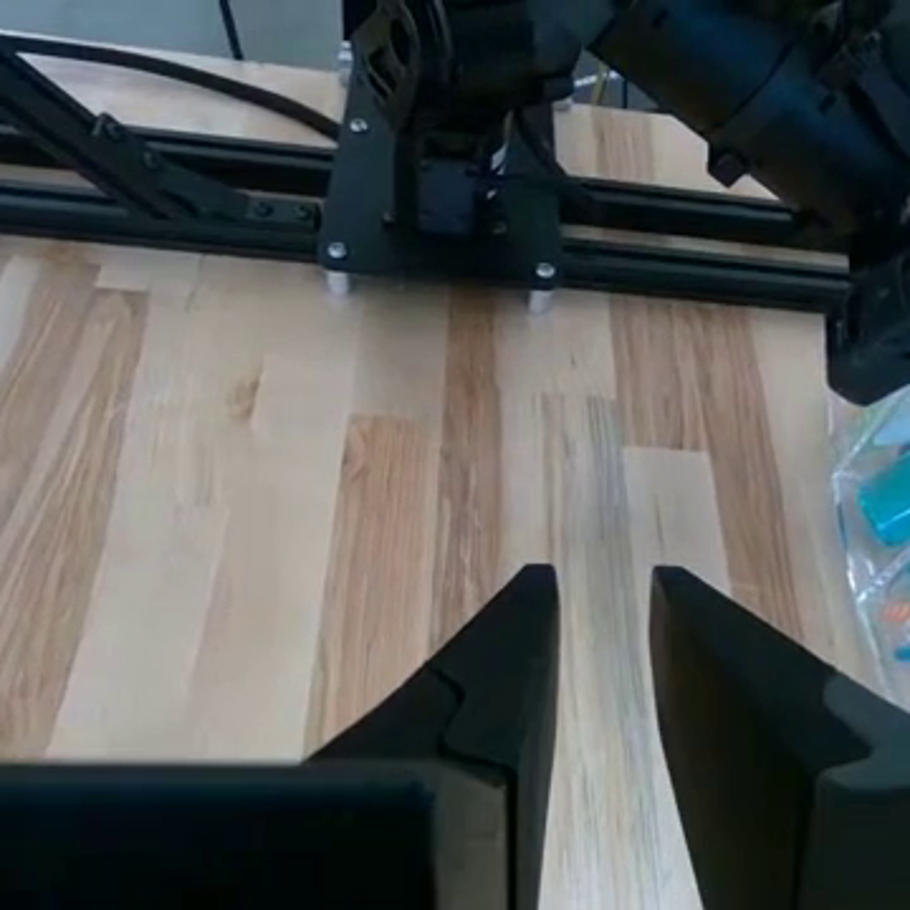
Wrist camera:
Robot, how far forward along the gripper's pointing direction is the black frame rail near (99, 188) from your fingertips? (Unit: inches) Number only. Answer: 12.8
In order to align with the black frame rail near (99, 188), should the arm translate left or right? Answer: left
